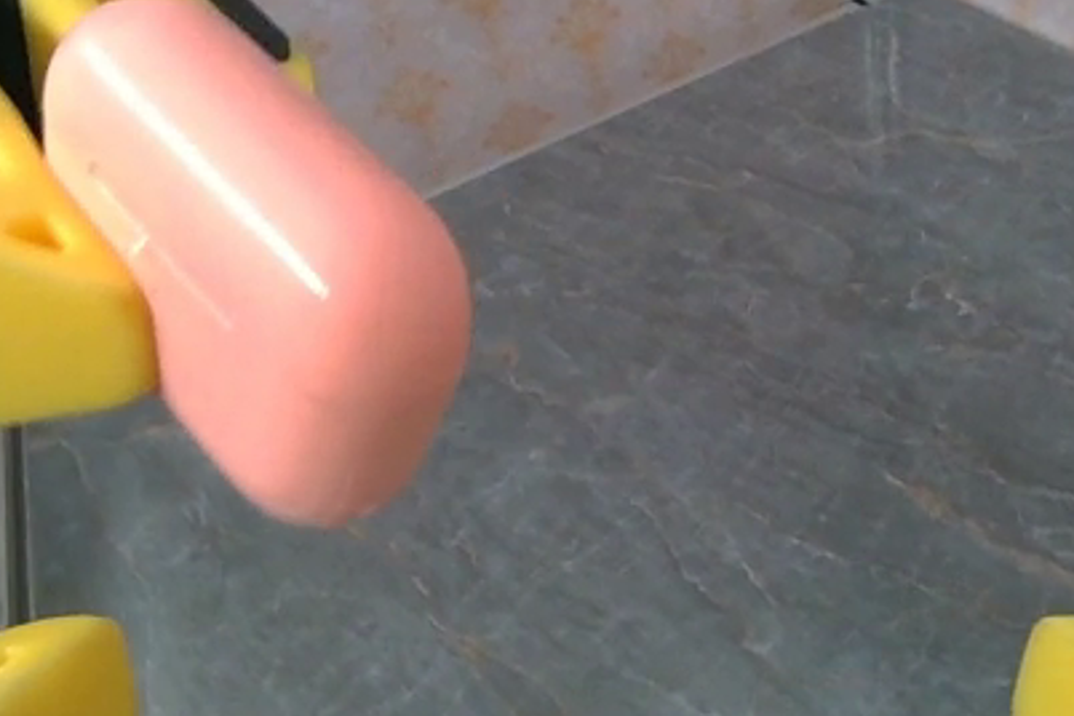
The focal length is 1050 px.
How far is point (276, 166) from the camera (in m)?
0.102
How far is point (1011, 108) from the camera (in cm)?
66.1
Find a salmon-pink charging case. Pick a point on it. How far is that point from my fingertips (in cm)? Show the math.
Where the fingertips would meet: at (576, 667), depth ~ 9.3 cm
Salmon-pink charging case: at (303, 281), depth ~ 9.7 cm
Ahead = object depth - fingertip depth = 9.7 - 9.3 = 0.4 cm
Right of the fingertips ~ -2.5 cm
Down from the fingertips ~ -3.4 cm
Straight-line distance = sqrt(ahead**2 + right**2 + down**2) = sqrt(0.4**2 + (-2.5)**2 + (-3.4)**2) = 4.2 cm
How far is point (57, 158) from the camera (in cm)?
11.6
